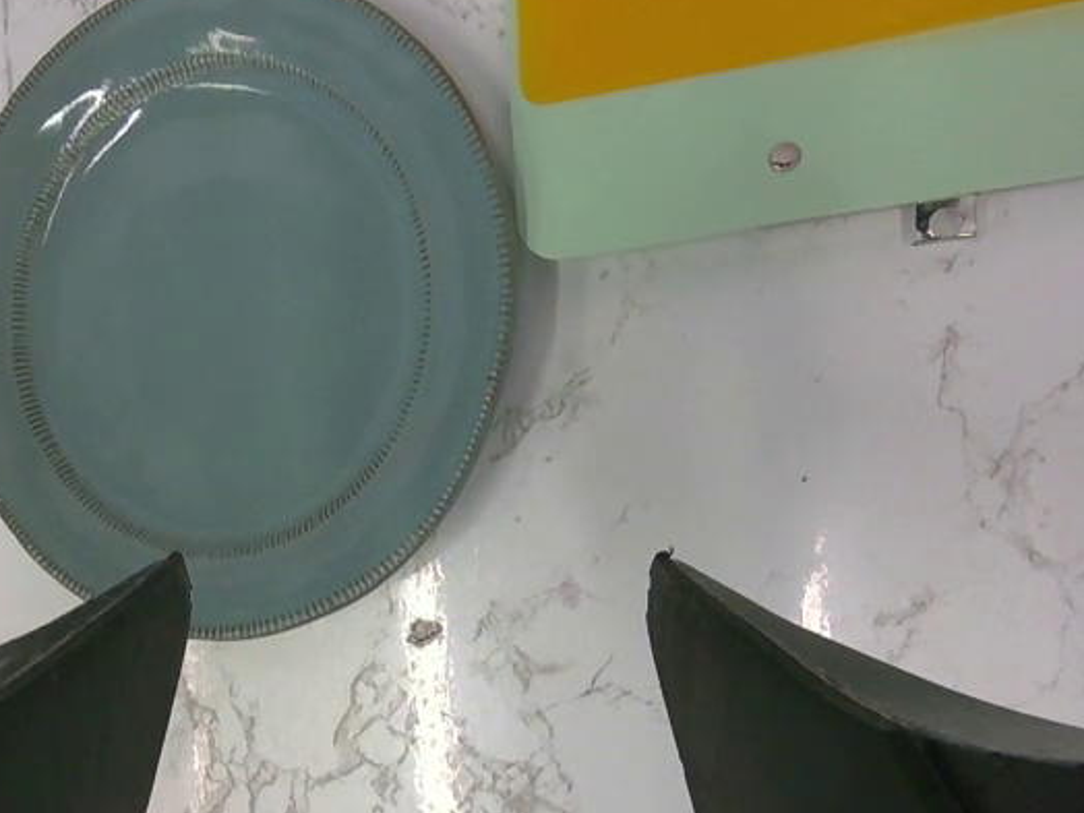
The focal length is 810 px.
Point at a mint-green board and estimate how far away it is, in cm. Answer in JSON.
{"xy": [971, 108], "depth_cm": 19.9}
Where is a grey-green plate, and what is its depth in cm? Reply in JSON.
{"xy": [230, 290], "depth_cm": 27.8}
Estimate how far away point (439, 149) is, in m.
0.238
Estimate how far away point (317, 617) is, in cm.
25.9
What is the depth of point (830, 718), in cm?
8.2
